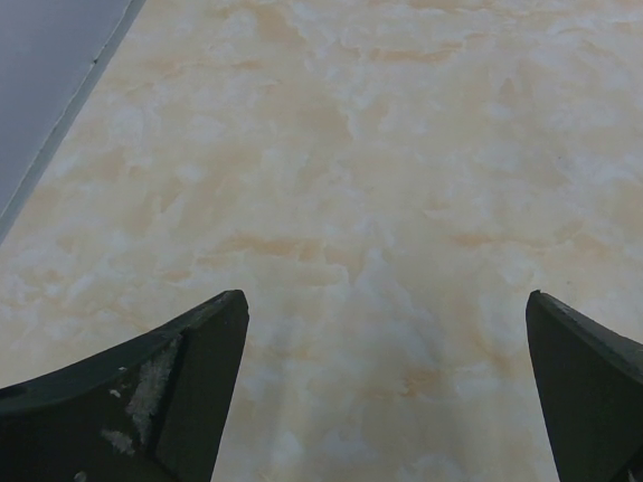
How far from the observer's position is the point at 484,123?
0.850 feet

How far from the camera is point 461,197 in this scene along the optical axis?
0.239m

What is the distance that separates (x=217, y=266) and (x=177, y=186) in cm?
5.8

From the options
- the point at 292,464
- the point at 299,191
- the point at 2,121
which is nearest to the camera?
the point at 292,464

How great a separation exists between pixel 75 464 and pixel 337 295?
0.160 metres

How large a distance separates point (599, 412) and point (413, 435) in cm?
11.6

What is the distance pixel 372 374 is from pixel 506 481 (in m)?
0.066

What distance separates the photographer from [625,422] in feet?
0.249

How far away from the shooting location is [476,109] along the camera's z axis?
0.265 metres

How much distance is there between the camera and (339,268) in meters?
0.232

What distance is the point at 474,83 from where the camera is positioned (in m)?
0.274

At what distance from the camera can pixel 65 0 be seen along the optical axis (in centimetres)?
37.4

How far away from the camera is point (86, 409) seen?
0.073 m

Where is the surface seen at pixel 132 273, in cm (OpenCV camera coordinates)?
(-9.2, 1.6, 25.1)

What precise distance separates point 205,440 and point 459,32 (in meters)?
0.276

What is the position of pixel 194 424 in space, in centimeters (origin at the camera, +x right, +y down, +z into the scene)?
(-2.8, 4.1, 11.2)

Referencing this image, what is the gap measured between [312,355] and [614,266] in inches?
5.65

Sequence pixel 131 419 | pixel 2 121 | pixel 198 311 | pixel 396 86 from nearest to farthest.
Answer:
pixel 131 419 < pixel 198 311 < pixel 396 86 < pixel 2 121

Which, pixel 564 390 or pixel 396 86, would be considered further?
pixel 396 86

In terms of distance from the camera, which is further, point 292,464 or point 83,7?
point 83,7

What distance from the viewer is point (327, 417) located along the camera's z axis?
200mm

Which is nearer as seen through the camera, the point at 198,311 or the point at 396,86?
the point at 198,311

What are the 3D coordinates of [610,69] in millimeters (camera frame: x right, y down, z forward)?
(168, -100, 262)
